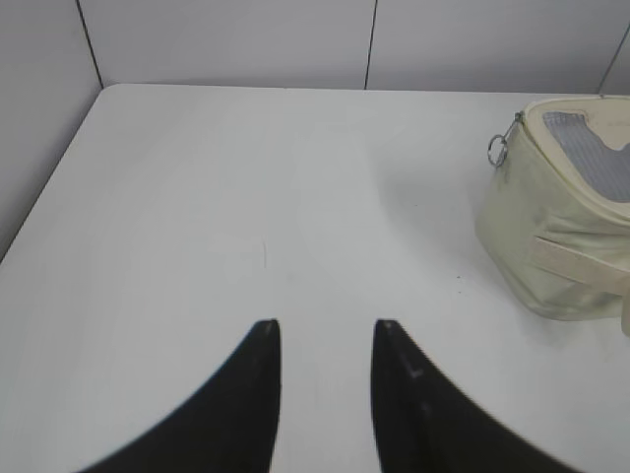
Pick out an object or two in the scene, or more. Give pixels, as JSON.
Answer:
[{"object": "zipper", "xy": [499, 149]}]

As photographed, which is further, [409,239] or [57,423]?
[409,239]

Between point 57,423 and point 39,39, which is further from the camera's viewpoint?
point 39,39

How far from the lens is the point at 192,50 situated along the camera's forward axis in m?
0.647

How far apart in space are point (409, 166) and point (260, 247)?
207 millimetres

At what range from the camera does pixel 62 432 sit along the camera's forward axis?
31.4 cm

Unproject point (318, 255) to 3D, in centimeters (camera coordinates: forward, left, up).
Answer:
(43.6, -0.1, -3.0)

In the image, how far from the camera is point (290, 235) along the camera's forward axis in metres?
0.454

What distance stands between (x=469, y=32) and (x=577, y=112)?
1.087ft

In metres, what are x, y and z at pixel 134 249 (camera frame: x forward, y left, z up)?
(0.433, 0.164, -0.024)

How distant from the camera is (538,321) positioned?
39.5cm

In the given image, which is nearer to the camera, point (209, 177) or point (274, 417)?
point (274, 417)

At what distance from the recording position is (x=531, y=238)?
1.244ft

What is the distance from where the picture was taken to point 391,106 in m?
0.639

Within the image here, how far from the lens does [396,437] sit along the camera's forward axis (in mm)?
90

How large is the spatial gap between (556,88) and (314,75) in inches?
14.72

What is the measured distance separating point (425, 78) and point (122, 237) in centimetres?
48.5

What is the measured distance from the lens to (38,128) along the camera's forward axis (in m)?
0.512
